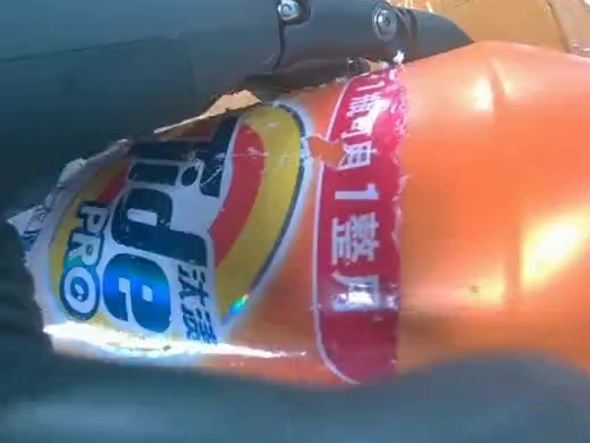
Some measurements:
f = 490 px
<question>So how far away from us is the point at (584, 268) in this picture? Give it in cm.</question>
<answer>The depth is 6.4 cm.</answer>
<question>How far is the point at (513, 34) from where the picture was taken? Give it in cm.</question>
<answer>Approximately 17.5 cm.</answer>
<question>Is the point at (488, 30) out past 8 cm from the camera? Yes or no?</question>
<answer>Yes</answer>
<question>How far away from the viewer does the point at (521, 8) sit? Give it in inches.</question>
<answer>It's roughly 7.1 in from the lens.</answer>
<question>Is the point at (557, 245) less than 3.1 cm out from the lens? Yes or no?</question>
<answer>No</answer>
